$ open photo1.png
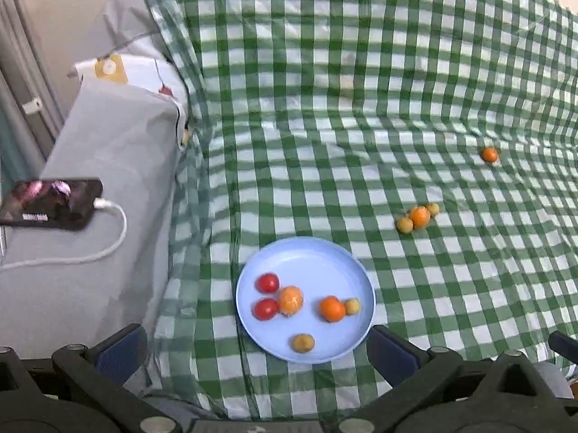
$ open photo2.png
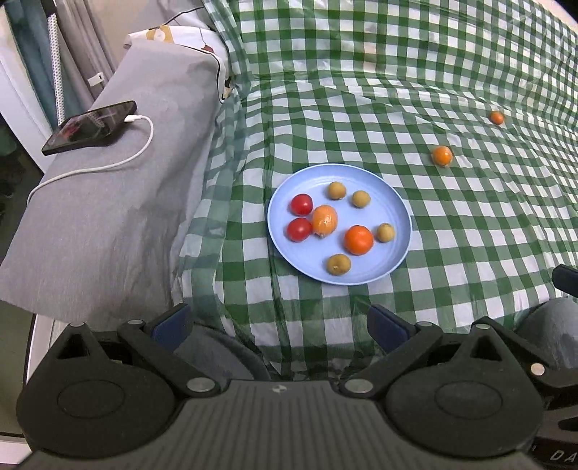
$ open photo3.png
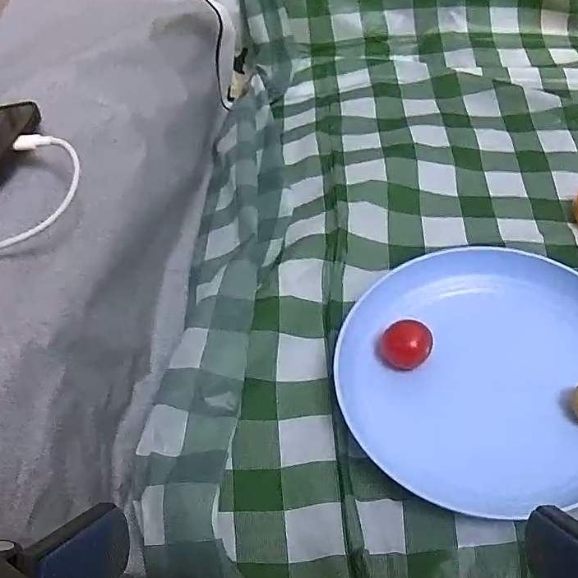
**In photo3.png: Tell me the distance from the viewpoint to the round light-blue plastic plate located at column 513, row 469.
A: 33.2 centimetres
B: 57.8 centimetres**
A: 33.2 centimetres

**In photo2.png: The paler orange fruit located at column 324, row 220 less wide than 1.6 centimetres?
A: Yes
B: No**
B: No

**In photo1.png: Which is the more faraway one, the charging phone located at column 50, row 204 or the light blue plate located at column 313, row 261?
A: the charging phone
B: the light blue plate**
B: the light blue plate

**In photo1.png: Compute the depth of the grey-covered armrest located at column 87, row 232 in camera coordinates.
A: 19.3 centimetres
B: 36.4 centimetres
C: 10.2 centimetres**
B: 36.4 centimetres

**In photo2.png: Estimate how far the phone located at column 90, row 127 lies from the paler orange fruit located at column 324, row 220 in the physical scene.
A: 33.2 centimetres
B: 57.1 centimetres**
A: 33.2 centimetres

